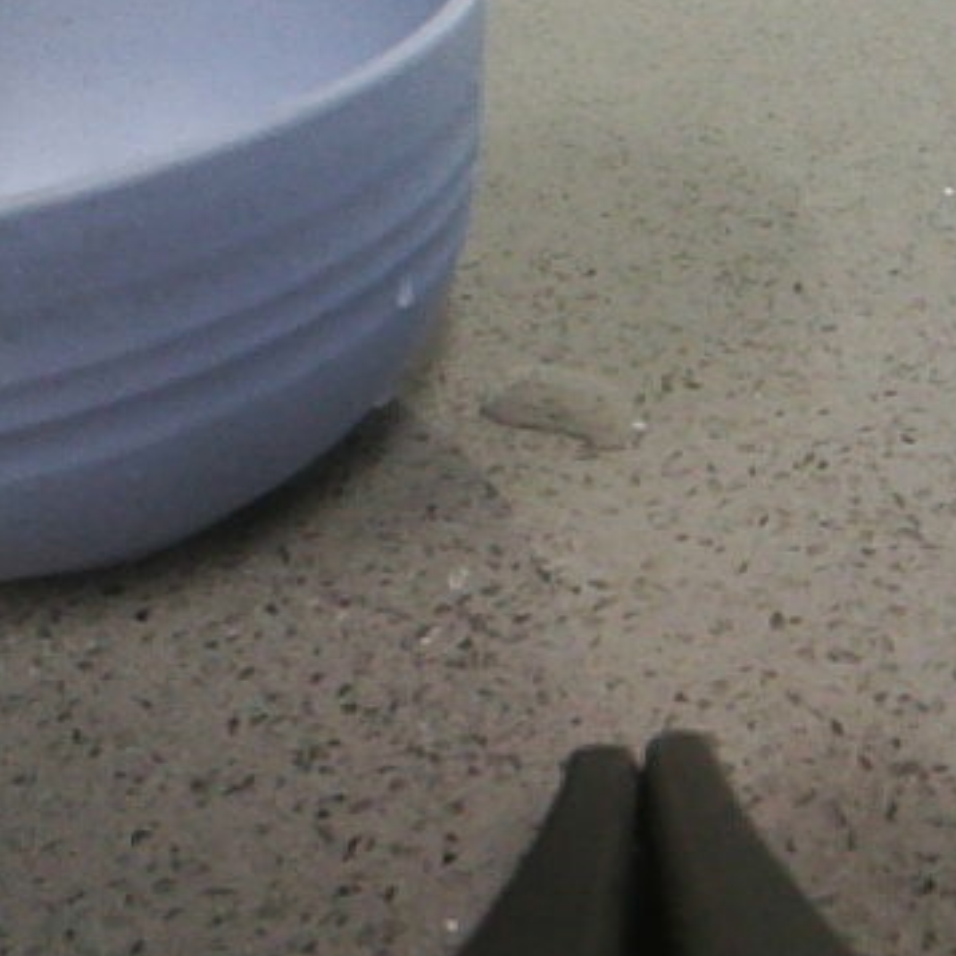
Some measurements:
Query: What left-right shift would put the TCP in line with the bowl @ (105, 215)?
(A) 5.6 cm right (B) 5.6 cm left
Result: (B)
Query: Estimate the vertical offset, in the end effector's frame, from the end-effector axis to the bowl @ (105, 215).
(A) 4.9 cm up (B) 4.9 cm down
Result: (A)
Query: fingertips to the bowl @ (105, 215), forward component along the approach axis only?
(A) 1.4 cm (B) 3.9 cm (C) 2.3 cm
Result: (B)
